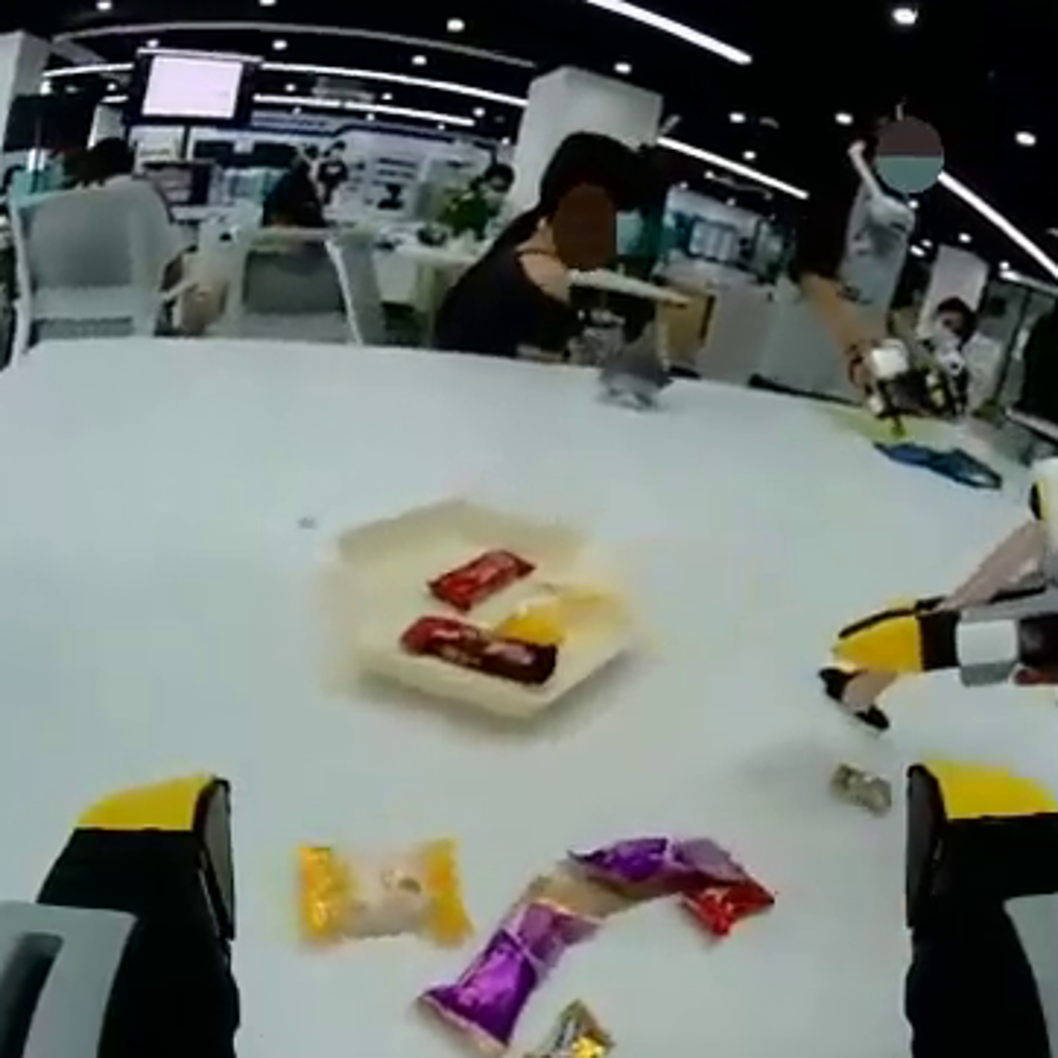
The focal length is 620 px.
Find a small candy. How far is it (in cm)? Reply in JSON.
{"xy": [477, 577], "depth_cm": 43.3}
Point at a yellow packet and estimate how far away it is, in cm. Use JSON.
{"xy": [396, 895], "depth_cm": 20.7}
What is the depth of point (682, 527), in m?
0.618
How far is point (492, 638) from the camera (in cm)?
37.7
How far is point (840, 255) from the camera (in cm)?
125.9
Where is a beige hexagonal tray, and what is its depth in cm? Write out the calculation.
Position in the image: (387, 568)
Edge pixels: (333, 572), (631, 644)
Span in the image = √((631 − 333)² + (644 − 572)²) = 307 px
Actual span ≈ 20.5 cm
Depth = focal length × actual span ÷ span in the image = 620 × 20.5 ÷ 307 = 41.4 cm
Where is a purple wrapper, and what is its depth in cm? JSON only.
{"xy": [635, 866], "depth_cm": 24.4}
